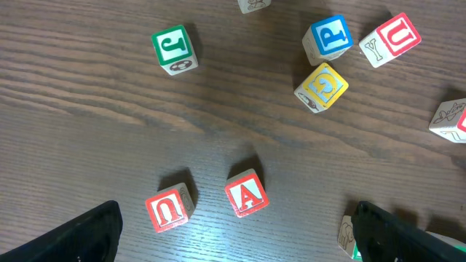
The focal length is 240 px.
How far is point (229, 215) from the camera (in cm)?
22.9
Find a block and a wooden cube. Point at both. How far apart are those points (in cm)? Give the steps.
Block: at (395, 36), depth ≈ 20.1 cm
Wooden cube: at (170, 206), depth ≈ 20.0 cm
Offset in the image plane ≈ 24.1 cm
Depth offset = 20.1 - 20.0 = 0.1 cm
Straight-line distance = √(offset in the image plane² + depth offset²) = √(24.1² + 0.1²) = 24.1 cm
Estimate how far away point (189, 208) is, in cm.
21.3
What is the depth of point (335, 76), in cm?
20.1
